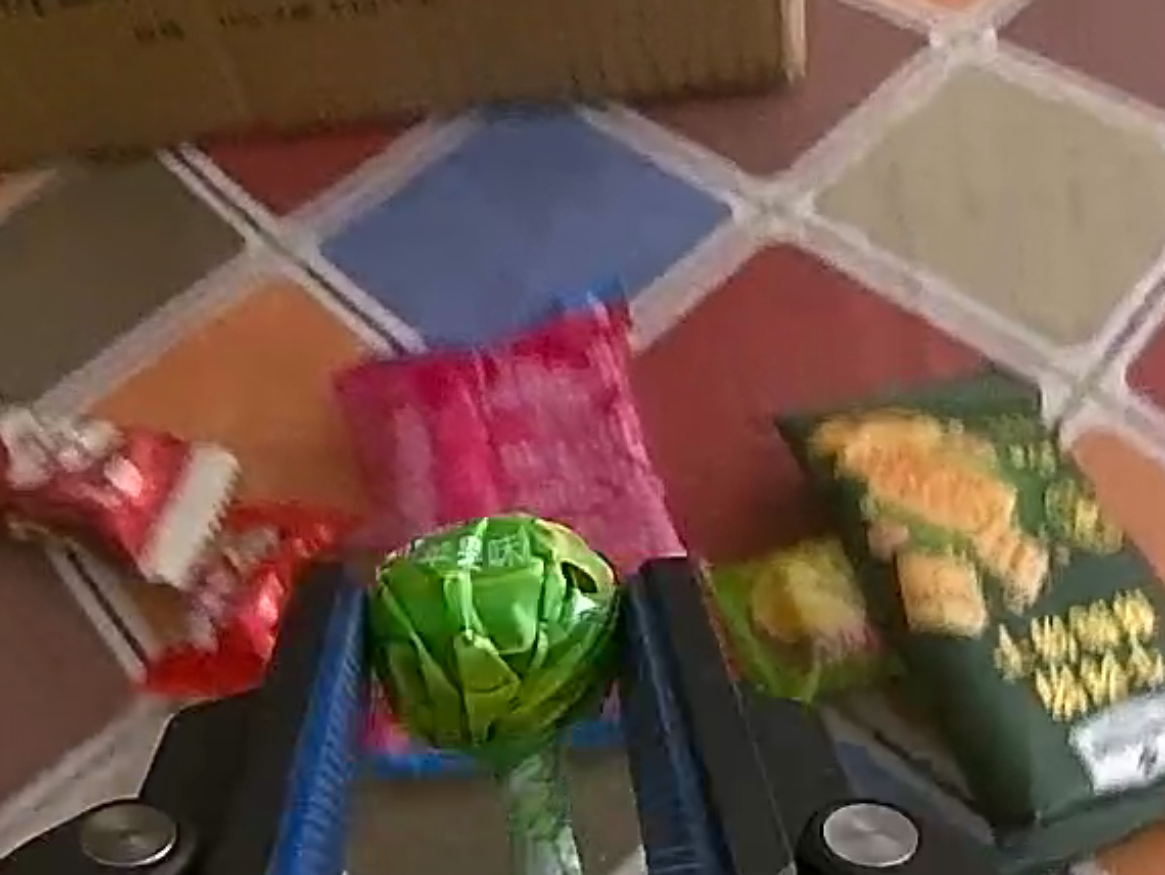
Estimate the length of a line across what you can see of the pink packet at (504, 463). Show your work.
Physical size ~ 4.6 cm
Opposite edges: (367, 496), (644, 430)
Apparent size = sqrt((644 - 367)**2 + (496 - 430)**2) = 285 px
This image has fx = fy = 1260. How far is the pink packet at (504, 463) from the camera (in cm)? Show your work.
Distance from the camera = focal length * physical size / apparent size = 1260 * 4.6 / 285 = 20.3 cm
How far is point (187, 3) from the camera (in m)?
0.271
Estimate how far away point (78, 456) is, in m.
0.214
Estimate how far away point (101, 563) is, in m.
0.221
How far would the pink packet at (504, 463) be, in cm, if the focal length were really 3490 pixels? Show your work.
Distance from the camera = focal length * physical size / apparent size = 3490 * 4.6 / 285 = 56.3 cm
